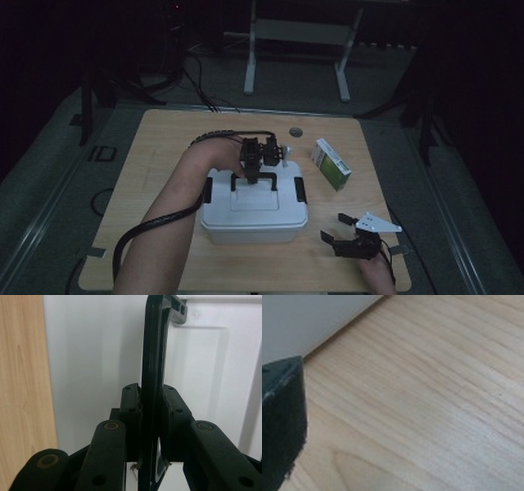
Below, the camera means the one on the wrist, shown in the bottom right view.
For the spot at pixel [339, 311] and the spot at pixel [413, 476], how much farther from the camera is the first?
A. 1.1 cm
B. 9.9 cm
C. 4.7 cm
D. 2.2 cm
Answer: C.
So how far is the spot at pixel [382, 344] from the spot at pixel [337, 321]?
A. 1.3 cm
B. 2.5 cm
C. 5.0 cm
D. 0.6 cm
Answer: B.
Is the spot at pixel [450, 339] more distant from the camera than 40 cm?
A. No
B. Yes
Answer: A.
Camera distance of the spot at pixel [304, 342]?
A. 17.6 cm
B. 45.2 cm
C. 28.2 cm
Answer: A.
i need the depth for the spot at pixel [446, 314]
A. 19.0 cm
B. 11.8 cm
C. 4.5 cm
D. 7.3 cm
Answer: A.
The spot at pixel [382, 344] — depth?
A. 37.9 cm
B. 18.3 cm
Answer: B.
How far is the spot at pixel [413, 476] located from the spot at pixel [450, 339]?
A. 4.1 cm
B. 7.2 cm
C. 12.6 cm
Answer: B.
Say the depth of the spot at pixel [337, 321].
A. 18.5 cm
B. 9.8 cm
C. 2.8 cm
D. 5.2 cm
Answer: A.
